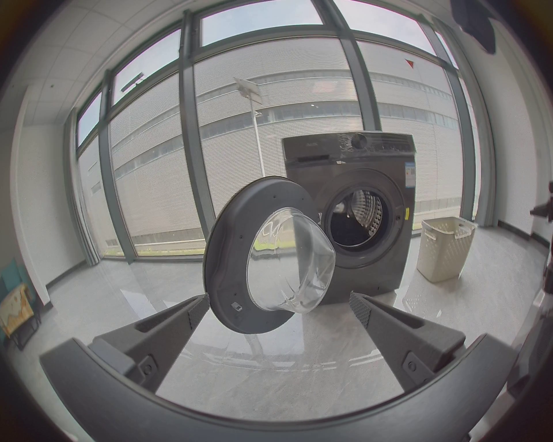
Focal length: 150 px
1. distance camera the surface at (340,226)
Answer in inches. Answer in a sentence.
From where the picture was taken, the surface at (340,226) is about 30 inches away.
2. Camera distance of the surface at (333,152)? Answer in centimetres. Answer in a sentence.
The surface at (333,152) appears at a camera distance of 50 centimetres.
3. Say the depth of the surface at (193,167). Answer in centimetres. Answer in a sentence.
Along the camera's viewing axis, the surface at (193,167) is 107 centimetres out.
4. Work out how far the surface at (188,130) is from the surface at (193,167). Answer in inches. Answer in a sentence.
The straight-line distance between the surface at (188,130) and the surface at (193,167) is 13 inches.
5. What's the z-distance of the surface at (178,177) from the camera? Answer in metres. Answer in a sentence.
The range from the camera to the surface at (178,177) is 1.26 metres.
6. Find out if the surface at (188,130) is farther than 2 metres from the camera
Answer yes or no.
No.
